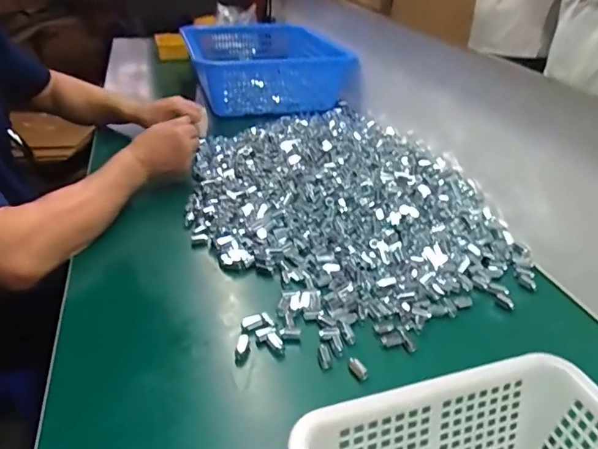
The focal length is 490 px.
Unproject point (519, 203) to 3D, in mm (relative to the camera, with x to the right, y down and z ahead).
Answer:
(301, -29, 665)

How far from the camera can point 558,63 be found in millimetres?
1276

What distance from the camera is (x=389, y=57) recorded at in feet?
3.30

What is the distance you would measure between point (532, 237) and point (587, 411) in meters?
0.32

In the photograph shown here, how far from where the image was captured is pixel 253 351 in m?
0.50

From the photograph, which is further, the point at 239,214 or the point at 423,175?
the point at 423,175

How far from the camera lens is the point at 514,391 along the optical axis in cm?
38.0

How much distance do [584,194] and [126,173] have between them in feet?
2.03

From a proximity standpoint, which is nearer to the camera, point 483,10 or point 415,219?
point 415,219

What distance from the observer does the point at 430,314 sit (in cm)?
54.1

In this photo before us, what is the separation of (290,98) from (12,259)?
0.71 meters

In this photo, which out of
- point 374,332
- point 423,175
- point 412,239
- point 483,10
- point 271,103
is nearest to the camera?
point 374,332

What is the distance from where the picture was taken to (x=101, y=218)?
0.65 m

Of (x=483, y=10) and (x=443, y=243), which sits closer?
(x=443, y=243)

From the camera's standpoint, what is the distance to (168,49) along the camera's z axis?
4.939ft

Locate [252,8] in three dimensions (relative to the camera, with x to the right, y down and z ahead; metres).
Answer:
(-0.148, -0.691, 1.563)

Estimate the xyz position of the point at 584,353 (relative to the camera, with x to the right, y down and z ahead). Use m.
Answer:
(0.313, 0.141, 0.534)

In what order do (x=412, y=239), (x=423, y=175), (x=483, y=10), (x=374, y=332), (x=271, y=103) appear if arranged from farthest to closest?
(x=483, y=10) → (x=271, y=103) → (x=423, y=175) → (x=412, y=239) → (x=374, y=332)

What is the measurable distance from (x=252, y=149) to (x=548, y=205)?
44.4cm

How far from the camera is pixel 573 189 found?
62.0 centimetres

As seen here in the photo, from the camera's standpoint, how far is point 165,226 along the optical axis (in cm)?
68.3

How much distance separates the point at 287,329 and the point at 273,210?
20.3 cm

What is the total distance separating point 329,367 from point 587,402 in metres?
0.22
